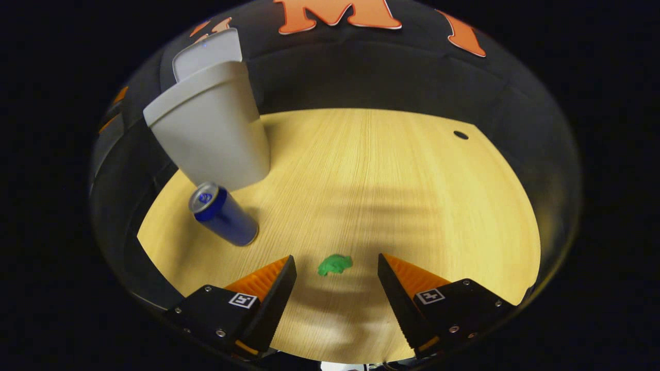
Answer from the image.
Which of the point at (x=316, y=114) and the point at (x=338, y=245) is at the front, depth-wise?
point at (x=338, y=245)
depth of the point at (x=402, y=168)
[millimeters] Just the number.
297
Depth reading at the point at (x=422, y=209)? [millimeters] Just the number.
230
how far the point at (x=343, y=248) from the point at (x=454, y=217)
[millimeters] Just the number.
182
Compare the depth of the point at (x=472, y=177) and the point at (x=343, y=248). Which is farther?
point at (x=472, y=177)
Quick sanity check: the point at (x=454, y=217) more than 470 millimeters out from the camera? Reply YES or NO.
NO
